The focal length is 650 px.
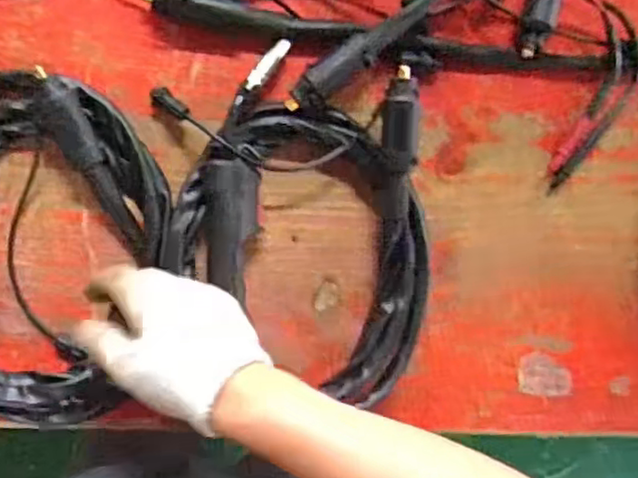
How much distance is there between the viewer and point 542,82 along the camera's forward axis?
2.120 ft

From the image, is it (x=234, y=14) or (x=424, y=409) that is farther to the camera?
(x=424, y=409)

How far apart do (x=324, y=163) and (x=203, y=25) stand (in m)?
0.17

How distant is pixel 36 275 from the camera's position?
56.6cm

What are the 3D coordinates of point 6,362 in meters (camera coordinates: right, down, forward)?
(-0.277, 0.110, 0.562)

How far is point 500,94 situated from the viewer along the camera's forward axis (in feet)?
2.11

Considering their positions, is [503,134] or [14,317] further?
[503,134]

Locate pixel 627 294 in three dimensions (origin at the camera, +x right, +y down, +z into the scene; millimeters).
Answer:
(308, 56, 675)

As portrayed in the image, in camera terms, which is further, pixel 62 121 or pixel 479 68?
pixel 479 68

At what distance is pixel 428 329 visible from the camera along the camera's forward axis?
25.17 inches

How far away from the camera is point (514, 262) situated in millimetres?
656

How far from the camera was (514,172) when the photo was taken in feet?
2.13

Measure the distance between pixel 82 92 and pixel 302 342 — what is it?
0.980ft

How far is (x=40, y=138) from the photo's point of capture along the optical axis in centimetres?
55.0

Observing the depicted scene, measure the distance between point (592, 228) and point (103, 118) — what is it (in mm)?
478

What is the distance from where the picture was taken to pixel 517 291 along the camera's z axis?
25.81 inches

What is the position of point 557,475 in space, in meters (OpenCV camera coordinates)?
(0.505, 0.503, 1.421)

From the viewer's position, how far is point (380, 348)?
591 millimetres

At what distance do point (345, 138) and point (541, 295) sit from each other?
25.8 centimetres

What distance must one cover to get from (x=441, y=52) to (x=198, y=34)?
22.6 centimetres

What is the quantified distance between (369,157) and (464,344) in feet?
0.68
